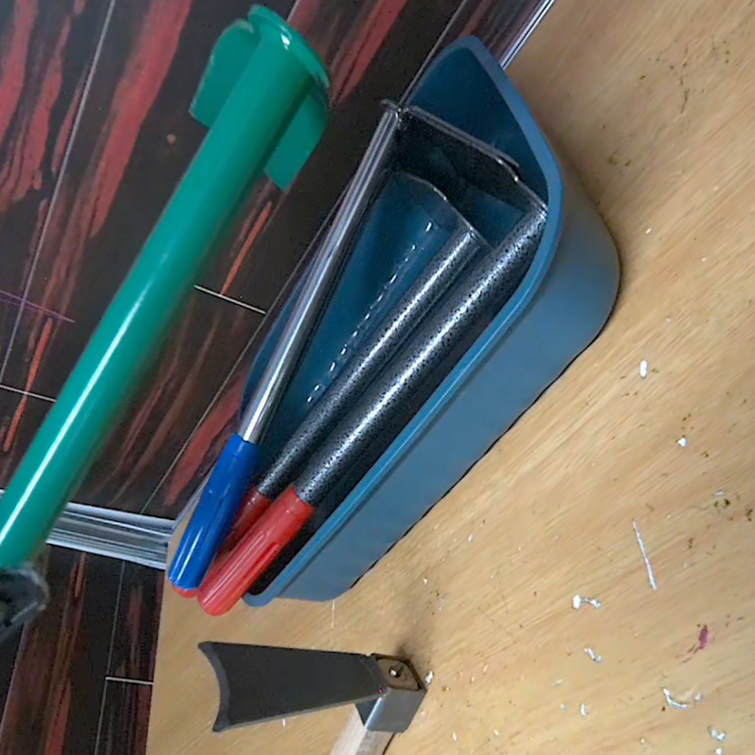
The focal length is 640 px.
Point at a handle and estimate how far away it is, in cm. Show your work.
Position in the image: (231, 478)
Edge pixels: (175, 586), (251, 441)
Span in the image = sqrt((251 - 175)^2 + (586 - 441)^2) = 164 px
Actual span: about 11.1 cm
Distance = focal length * actual span / span in the image = 640 * 11.1 / 164 = 43.3 cm
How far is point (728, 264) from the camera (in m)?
0.29
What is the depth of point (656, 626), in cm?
27.4
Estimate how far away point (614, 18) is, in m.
0.41
